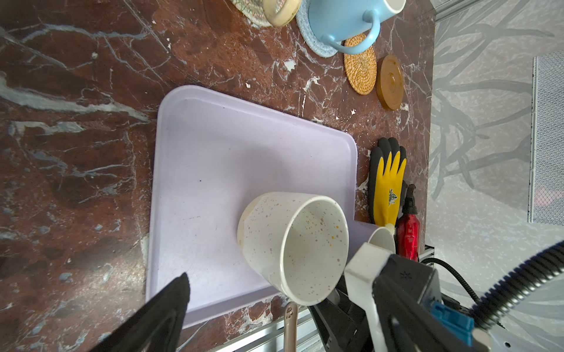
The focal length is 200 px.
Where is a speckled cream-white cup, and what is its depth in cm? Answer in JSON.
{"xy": [293, 243], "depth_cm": 25.5}
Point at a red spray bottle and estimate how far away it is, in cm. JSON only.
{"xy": [407, 235], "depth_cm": 45.7}
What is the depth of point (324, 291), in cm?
18.7
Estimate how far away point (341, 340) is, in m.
0.165
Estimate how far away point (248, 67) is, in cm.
24.2
